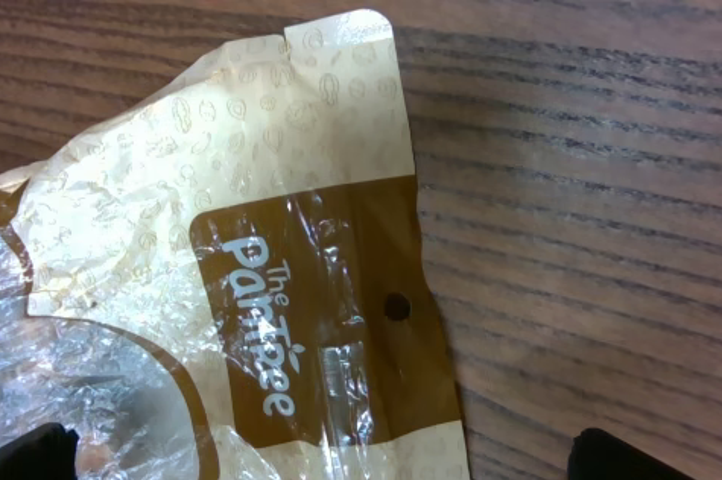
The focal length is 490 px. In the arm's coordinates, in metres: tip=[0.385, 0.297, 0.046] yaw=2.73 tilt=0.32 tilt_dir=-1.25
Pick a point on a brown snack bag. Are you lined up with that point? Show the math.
Brown snack bag: at (172, 301)
Where the gripper would land: (367, 372)
Error right in the image ≈ -0.056 m
Error up in the image ≈ 0.017 m
Image right, in the arm's axes = (cos(yaw), sin(yaw)) = (cos(2.73), sin(2.73)) = (-0.916, 0.400)
Image up, in the arm's axes = (-sin(yaw), cos(yaw)) = (-0.400, -0.916)
Move = error right × image right + error up × image up = -0.056 × (-0.916, 0.400) + 0.017 × (-0.400, -0.916) = (0.044, -0.038) m
Target = tip + move = (0.385, 0.297) + (0.044, -0.038) = (0.429, 0.259) m
Length of the move = √(0.044² + (-0.038)²) = 0.058 m
Lined up (within 0.02 m)? 0.058 ≥ 0.02, so no
